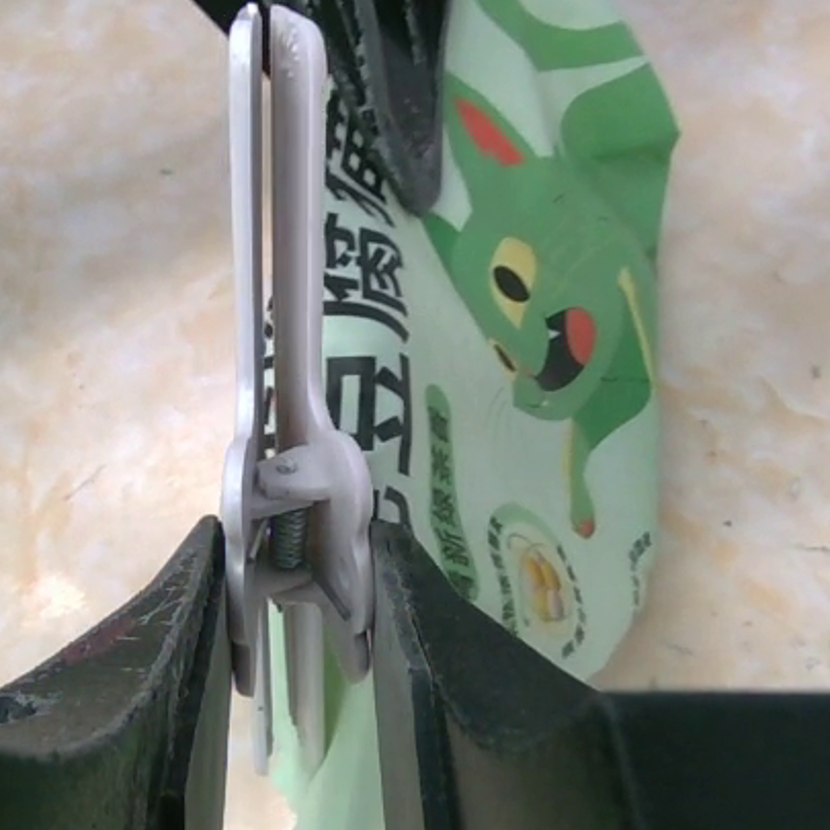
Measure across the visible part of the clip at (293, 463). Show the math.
True size ≈ 12.2 cm
Edge pixels: (283, 8), (300, 735)
Size in pixels = √((300 - 283)² + (735 - 8)²) = 727 px
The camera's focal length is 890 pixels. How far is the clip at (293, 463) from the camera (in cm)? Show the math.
Depth = focal length × true size / size in pixels = 890 × 12.2 / 727 = 14.9 cm
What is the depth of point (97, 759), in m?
0.048
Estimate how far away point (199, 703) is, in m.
0.088
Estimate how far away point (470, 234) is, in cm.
22.3
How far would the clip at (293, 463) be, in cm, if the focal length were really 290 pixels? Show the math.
Depth = focal length × true size / size in pixels = 290 × 12.2 / 727 = 4.9 cm
